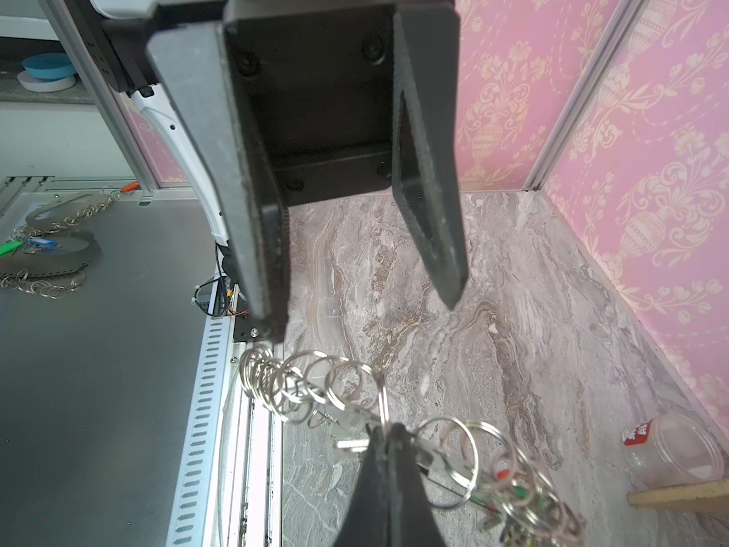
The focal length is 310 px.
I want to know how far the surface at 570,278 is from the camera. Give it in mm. 666 mm.
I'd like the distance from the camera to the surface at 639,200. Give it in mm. 609 mm.
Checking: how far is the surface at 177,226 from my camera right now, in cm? 68.3 cm.
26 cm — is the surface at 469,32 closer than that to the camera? No.
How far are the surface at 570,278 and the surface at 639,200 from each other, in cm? 20.4 cm.
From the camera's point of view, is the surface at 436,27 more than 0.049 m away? Yes.
